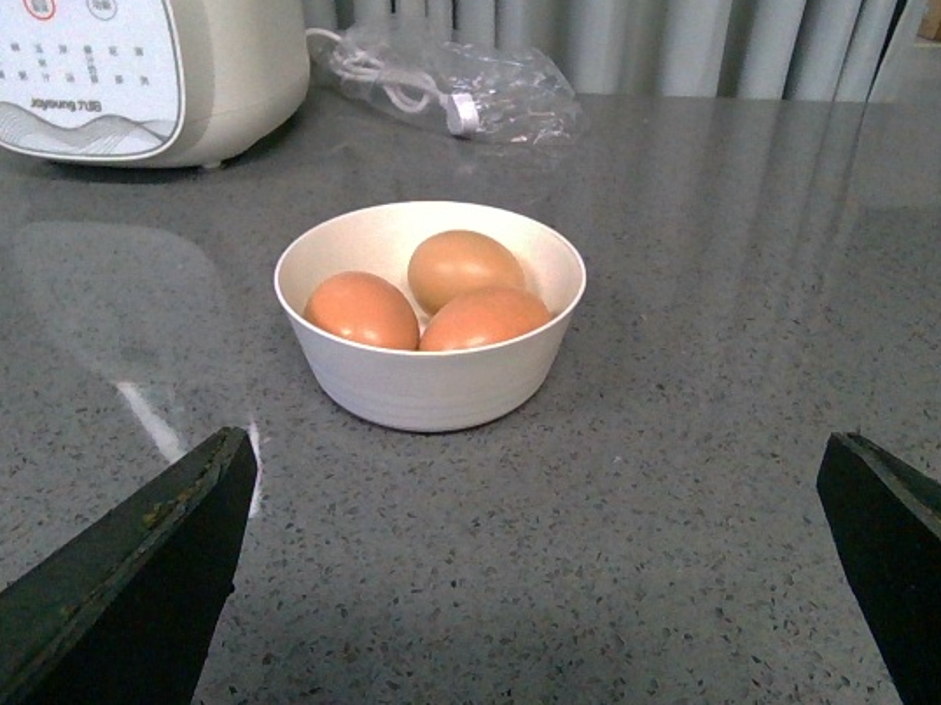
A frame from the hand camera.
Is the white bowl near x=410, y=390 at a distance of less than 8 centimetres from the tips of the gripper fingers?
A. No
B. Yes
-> A
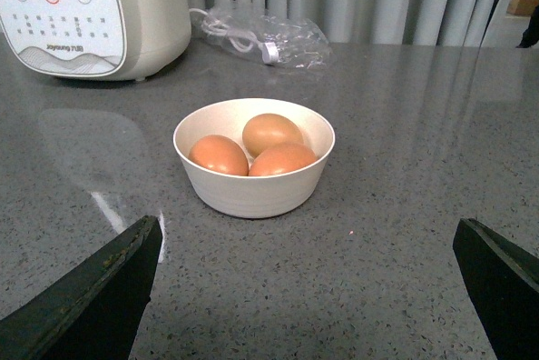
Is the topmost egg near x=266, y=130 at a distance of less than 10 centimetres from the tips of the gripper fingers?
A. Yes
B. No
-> B
